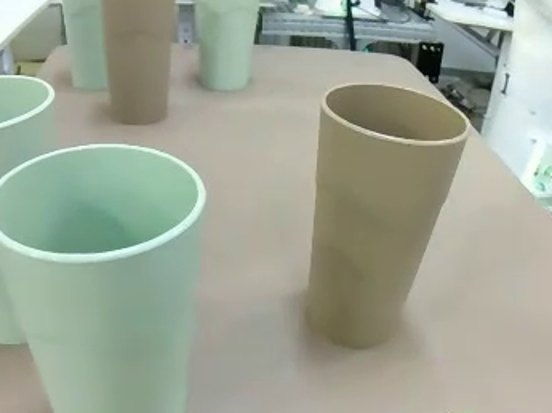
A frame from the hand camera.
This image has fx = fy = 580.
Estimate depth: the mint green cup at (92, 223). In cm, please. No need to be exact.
approximately 27 centimeters
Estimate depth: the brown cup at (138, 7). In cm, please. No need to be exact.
approximately 56 centimeters
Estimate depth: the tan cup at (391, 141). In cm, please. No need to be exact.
approximately 28 centimeters
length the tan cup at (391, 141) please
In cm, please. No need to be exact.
approximately 17 centimeters
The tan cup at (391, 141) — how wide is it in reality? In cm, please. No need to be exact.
approximately 7 centimeters
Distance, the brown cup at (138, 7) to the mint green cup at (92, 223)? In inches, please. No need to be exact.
approximately 15 inches
